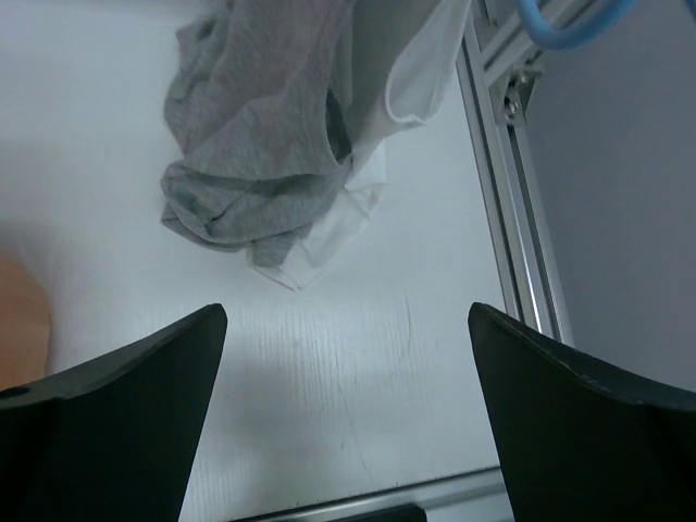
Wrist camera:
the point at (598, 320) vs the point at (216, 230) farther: The point at (598, 320).
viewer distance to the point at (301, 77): 211 mm.
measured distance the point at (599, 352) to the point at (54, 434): 455 mm.
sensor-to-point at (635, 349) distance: 378 mm.
